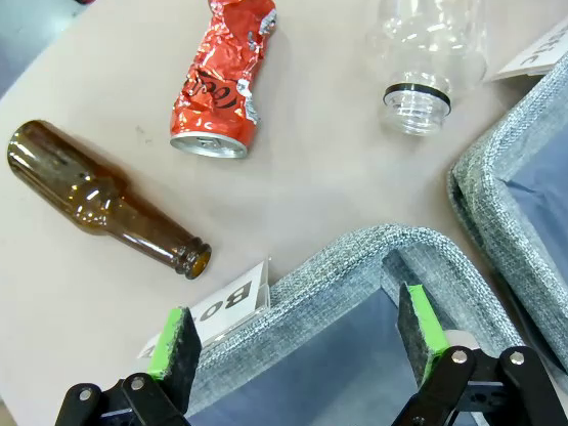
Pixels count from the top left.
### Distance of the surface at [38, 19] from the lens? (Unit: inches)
55.6 inches

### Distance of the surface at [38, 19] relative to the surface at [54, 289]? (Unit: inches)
73.9 inches

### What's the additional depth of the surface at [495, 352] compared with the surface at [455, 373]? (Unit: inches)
3.1 inches

